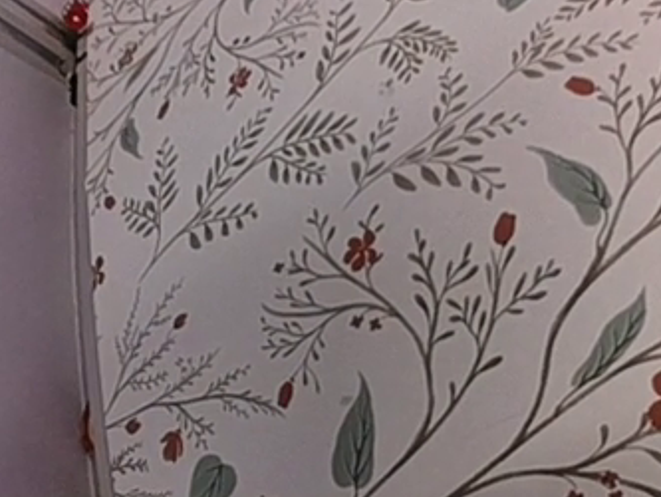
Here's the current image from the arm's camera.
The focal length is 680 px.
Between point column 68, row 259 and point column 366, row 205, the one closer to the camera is point column 366, row 205.
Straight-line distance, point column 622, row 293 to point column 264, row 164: 143mm.
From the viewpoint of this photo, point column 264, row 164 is 256mm away.
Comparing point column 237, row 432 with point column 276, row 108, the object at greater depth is point column 276, row 108.
